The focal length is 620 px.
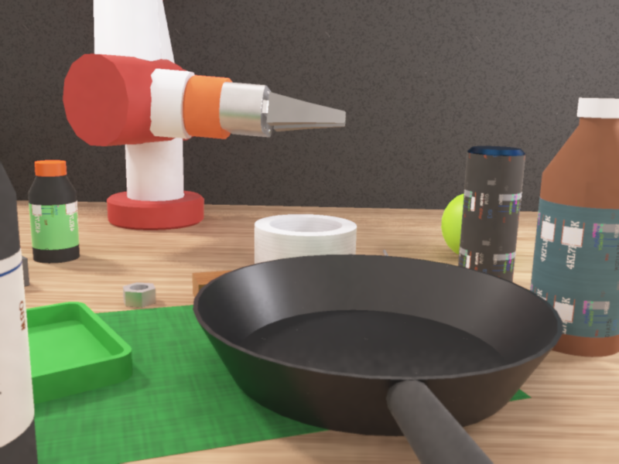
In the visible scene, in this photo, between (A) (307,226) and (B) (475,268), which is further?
(A) (307,226)

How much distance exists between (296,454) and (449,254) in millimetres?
448

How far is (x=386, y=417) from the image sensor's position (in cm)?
32.5

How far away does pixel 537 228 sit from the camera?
1.532 ft

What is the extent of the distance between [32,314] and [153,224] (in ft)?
1.142

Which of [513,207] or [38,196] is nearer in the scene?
[513,207]

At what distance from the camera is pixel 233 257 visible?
692mm

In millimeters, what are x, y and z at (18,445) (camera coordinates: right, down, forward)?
(-120, 88, 256)

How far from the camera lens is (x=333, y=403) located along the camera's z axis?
0.323m

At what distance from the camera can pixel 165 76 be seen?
0.687 m

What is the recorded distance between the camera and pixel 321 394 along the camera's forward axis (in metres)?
0.322

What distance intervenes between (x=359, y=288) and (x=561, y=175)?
183 millimetres

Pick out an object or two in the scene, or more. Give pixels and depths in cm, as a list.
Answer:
- pan [379,339]: 45.9 cm
- nut [139,295]: 52.3 cm
- bottle [583,233]: 43.1 cm
- can [491,209]: 57.3 cm

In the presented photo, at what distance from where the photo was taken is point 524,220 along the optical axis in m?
0.940

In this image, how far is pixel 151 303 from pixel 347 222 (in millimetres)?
226

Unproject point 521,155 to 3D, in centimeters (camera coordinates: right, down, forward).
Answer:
(19.4, -7.0, 56.9)

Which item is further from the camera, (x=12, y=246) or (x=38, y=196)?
(x=38, y=196)

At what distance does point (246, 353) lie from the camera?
1.083 ft
